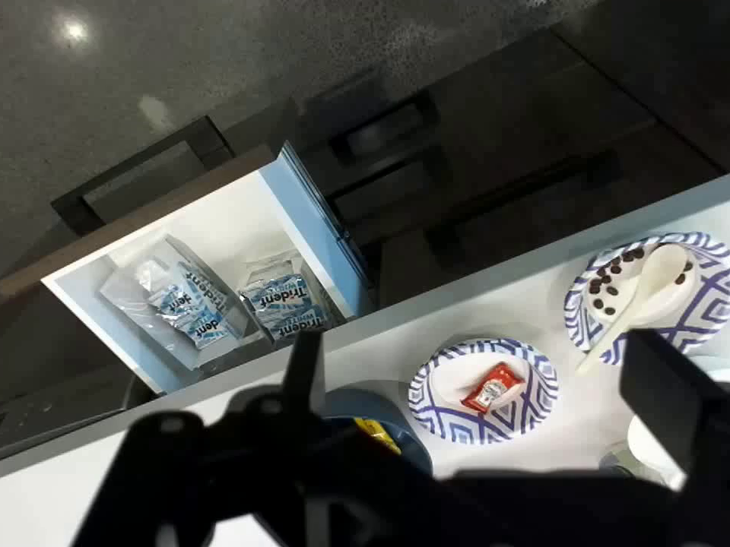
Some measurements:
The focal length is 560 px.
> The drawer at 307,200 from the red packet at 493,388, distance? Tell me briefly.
Somewhere around 289mm.
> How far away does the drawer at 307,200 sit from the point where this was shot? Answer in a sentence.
That's 631mm.
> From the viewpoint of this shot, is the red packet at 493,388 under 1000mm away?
Yes.
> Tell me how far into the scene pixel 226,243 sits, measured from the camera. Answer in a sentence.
Pixel 226,243 sits about 684mm away.
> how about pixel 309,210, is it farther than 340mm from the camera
Yes.
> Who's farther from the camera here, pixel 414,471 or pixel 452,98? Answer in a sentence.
Pixel 452,98 lies farther out.
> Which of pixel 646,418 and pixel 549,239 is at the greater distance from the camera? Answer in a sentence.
It's pixel 549,239.
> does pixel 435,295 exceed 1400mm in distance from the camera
No.
